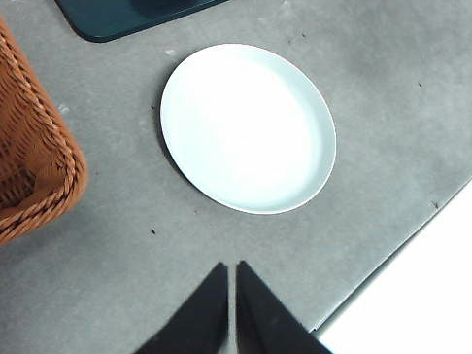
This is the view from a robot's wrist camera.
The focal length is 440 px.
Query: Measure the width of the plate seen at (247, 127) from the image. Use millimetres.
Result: 190 mm
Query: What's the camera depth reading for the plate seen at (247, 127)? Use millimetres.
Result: 455 mm
